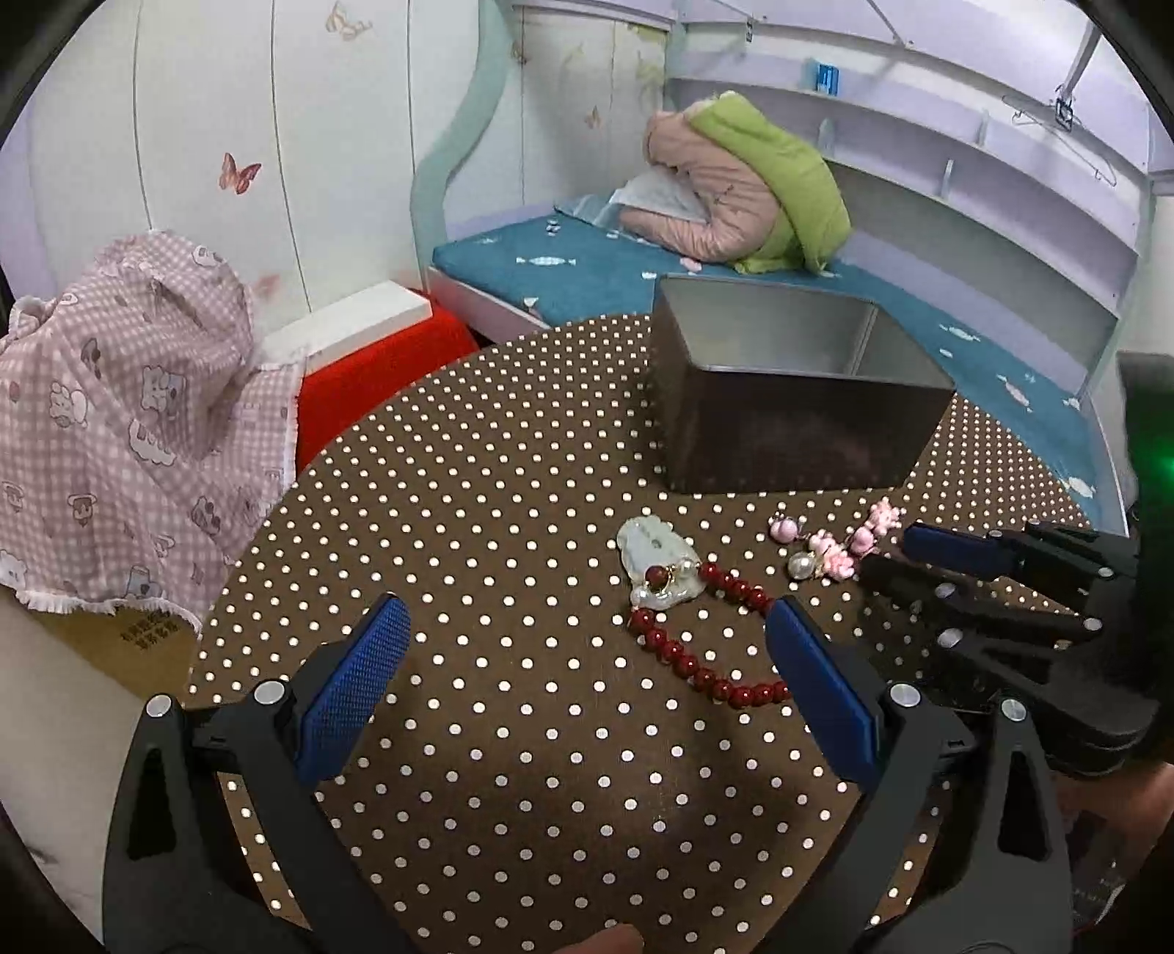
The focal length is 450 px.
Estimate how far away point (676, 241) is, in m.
1.189
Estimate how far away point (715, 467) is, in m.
0.193
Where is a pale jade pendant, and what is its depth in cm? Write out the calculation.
Pixel: (652, 547)
Edge pixels: (625, 570), (696, 552)
Apparent size = √((696 − 625)² + (570 − 552)²) = 73 px
Real size ≈ 2.9 cm
Distance from the camera = focal length × real size ÷ apparent size = 450 × 2.9 ÷ 73 = 17.9 cm
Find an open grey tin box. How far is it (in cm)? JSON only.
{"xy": [771, 434], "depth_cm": 17.9}
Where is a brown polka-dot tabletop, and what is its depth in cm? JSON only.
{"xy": [513, 770], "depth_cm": 12.0}
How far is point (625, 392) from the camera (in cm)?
26.0
